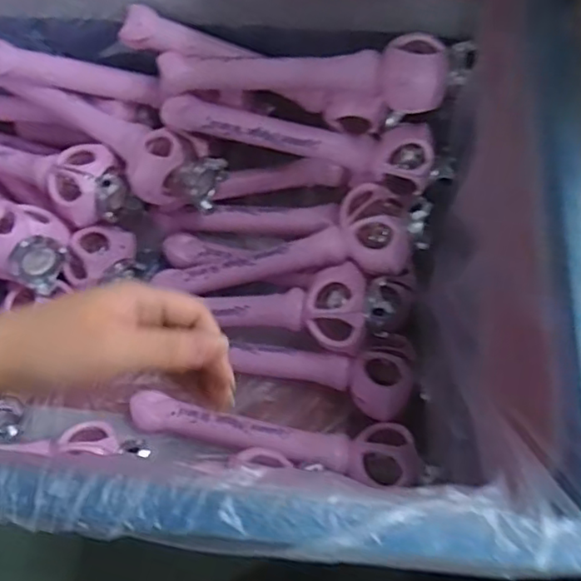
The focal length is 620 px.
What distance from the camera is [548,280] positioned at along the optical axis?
424 mm

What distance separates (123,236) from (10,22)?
309 millimetres

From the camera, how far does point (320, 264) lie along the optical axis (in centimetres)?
75.5

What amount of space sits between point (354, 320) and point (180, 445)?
0.25m

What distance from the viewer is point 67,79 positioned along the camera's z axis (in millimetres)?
794

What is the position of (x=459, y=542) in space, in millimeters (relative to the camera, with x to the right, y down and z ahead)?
(88, 132, 325)

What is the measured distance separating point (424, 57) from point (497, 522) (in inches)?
20.29

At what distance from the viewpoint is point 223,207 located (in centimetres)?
85.4

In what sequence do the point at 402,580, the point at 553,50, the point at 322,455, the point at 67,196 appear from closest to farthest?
1. the point at 553,50
2. the point at 322,455
3. the point at 67,196
4. the point at 402,580

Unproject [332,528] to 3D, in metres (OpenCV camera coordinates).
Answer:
(0.022, 0.127, 0.330)

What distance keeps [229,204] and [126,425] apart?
325 millimetres

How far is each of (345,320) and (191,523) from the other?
392 millimetres

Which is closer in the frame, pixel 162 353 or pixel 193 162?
pixel 162 353

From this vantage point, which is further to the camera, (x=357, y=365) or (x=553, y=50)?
(x=357, y=365)

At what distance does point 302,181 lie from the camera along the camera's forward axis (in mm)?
855

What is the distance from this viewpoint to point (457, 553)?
32.4cm

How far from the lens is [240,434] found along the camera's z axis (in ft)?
2.35

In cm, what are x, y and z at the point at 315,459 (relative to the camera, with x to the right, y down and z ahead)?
(2.7, 18.7, 68.3)

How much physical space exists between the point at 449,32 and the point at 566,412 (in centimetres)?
49.6

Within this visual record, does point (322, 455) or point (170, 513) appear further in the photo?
point (322, 455)

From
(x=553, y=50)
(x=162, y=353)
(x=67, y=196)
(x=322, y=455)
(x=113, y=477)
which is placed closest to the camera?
(x=162, y=353)

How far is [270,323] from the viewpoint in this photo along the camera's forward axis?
29.20 inches

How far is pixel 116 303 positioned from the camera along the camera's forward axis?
0.32 m
